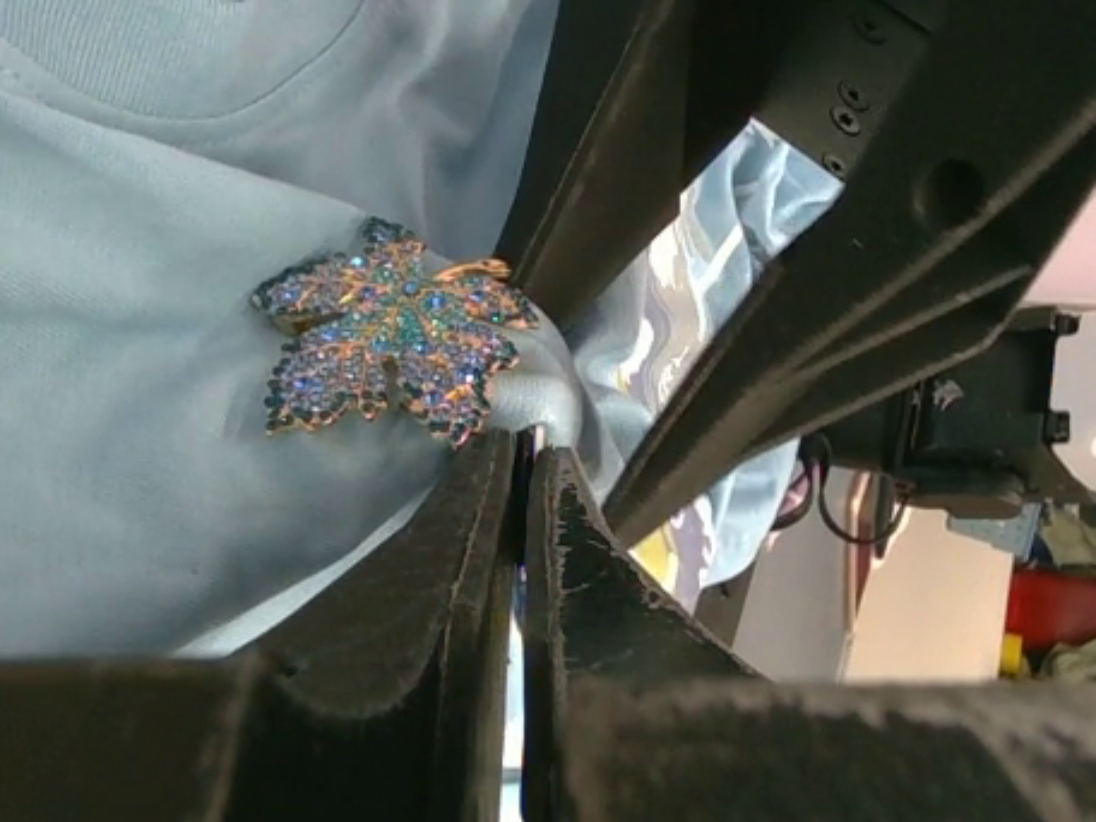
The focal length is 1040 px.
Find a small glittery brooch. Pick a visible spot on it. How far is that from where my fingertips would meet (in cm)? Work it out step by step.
Where the fingertips would meet: pixel (526, 459), depth ≈ 14.8 cm
Small glittery brooch: pixel (397, 342), depth ≈ 14.6 cm
Forward = object depth - fingertip depth = 14.6 - 14.8 = -0.2 cm
Right of the fingertips ≈ -1.8 cm
Down from the fingertips ≈ -1.7 cm
Total distance = √(forward² + right² + down²) = √((-0.2)² + (-1.8)² + (-1.7)²) = 2.5 cm
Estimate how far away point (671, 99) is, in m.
0.16
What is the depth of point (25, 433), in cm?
13.9
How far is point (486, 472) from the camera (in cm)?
12.5
